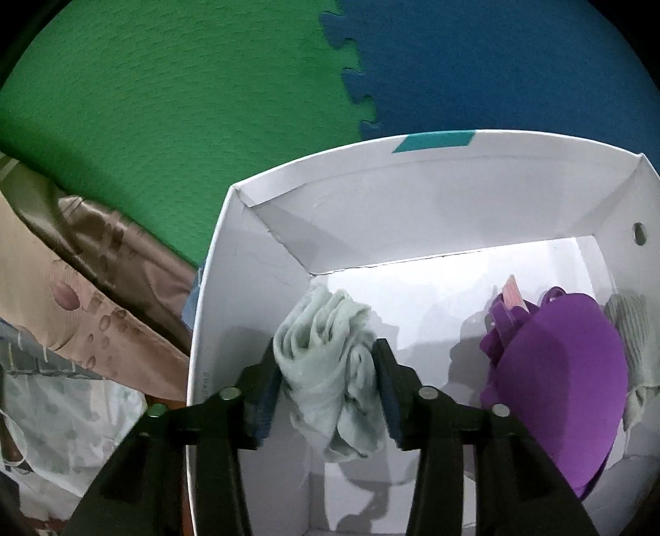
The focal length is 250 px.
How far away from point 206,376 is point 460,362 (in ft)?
0.489

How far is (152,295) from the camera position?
50.4cm

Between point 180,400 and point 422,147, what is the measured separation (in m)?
0.757

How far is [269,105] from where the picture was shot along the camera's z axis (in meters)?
0.238

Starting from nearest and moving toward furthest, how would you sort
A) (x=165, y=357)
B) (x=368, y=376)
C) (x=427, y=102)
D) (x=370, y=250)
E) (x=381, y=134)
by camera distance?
(x=368, y=376), (x=370, y=250), (x=427, y=102), (x=381, y=134), (x=165, y=357)

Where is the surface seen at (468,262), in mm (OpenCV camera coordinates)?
(104, -13, 168)

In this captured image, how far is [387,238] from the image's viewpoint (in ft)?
0.536

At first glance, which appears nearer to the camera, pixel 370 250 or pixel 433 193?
pixel 433 193

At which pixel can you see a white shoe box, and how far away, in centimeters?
(215, 288), 10.8 centimeters

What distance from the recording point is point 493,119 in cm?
20.7

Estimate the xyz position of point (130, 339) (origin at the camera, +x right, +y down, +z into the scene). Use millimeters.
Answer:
(-425, 127, 412)

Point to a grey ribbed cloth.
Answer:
[631,330]

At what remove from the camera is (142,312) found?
18.75 inches

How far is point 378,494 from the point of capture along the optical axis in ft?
0.415

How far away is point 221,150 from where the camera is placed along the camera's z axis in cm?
29.4

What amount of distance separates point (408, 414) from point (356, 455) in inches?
1.78

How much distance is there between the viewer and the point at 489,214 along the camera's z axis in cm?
13.3

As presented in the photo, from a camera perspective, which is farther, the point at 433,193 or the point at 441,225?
the point at 441,225

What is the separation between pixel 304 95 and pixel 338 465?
34.6cm

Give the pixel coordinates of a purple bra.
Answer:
[561,379]
